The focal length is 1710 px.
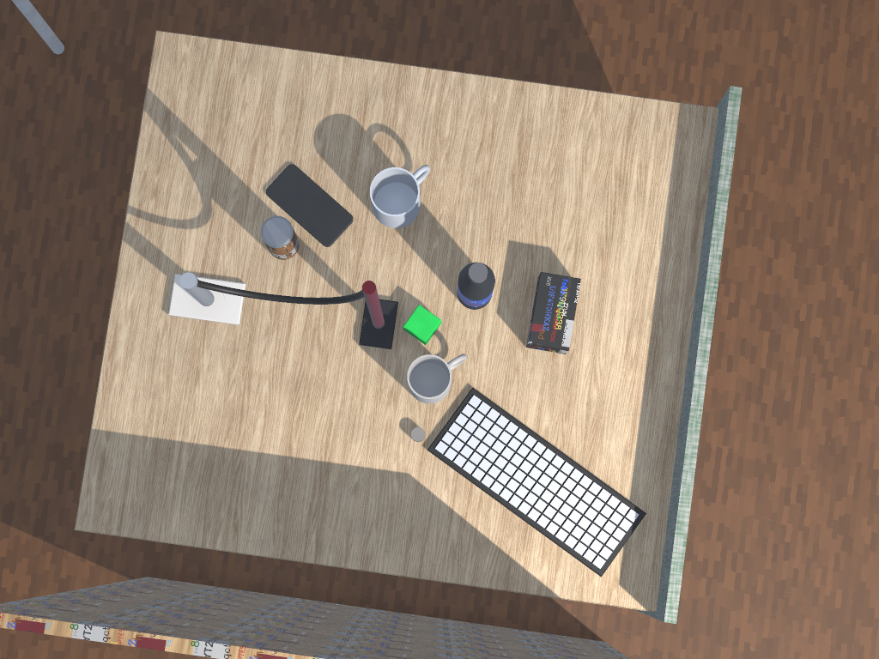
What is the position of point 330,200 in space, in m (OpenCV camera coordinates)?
(-0.186, -0.220, 2.909)

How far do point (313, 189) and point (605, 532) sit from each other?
0.76 meters

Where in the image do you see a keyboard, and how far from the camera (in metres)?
[536,481], 2.850 metres

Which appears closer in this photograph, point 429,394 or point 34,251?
point 429,394

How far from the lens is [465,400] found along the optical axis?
2865mm

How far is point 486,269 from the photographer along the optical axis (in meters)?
2.67

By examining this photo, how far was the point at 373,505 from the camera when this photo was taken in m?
2.86

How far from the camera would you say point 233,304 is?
9.453 ft

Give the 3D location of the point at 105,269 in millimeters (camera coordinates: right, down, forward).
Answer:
(-747, -135, 3816)

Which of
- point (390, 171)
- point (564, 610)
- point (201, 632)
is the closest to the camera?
point (201, 632)

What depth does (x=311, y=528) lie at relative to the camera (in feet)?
9.36

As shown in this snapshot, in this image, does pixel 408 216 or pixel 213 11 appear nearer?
pixel 408 216

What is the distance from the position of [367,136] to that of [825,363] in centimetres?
137.2

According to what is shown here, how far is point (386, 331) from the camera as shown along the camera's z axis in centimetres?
287.7

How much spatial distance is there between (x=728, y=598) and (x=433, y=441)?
1.16 meters

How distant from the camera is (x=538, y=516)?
9.320ft

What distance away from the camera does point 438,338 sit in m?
2.89

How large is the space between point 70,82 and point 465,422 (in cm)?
151.4
